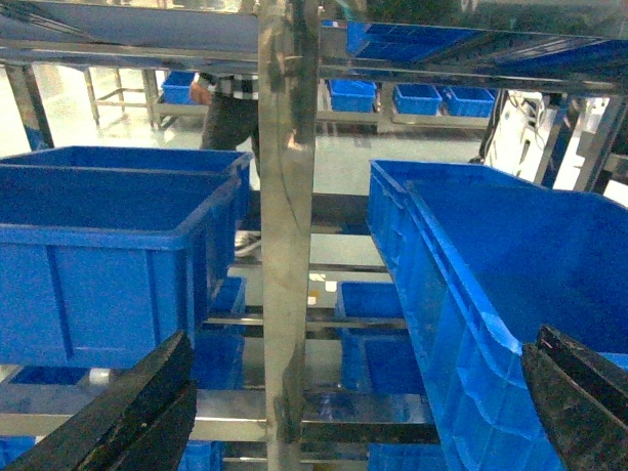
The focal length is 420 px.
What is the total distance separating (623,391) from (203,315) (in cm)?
52.4

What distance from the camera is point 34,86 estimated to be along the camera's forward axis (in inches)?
39.19

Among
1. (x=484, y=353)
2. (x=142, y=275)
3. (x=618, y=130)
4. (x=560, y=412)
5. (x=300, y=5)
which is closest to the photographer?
(x=560, y=412)

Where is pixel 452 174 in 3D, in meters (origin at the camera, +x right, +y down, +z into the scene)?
(0.364, -0.160, 1.083)

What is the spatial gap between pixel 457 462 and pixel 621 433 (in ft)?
1.11

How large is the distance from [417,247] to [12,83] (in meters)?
1.00

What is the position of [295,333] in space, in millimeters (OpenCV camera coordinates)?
(-16, 88, 372)

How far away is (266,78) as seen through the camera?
0.27 m

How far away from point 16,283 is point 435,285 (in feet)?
1.46

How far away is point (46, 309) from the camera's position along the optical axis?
0.45 m

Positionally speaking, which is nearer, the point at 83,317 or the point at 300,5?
the point at 300,5

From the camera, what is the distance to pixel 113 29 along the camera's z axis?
0.39m

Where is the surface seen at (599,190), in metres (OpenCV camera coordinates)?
(0.728, -0.114, 1.030)

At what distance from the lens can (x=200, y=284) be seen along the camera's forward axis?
1.713 ft

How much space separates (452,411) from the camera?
376 mm

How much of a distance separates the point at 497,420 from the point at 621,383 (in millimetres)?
274

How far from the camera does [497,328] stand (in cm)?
29.9

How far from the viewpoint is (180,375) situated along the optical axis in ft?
0.30

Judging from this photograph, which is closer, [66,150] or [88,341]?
[88,341]

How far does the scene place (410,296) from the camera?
589mm

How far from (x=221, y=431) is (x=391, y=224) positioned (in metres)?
0.45

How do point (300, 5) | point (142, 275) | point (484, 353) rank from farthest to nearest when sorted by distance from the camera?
1. point (142, 275)
2. point (484, 353)
3. point (300, 5)
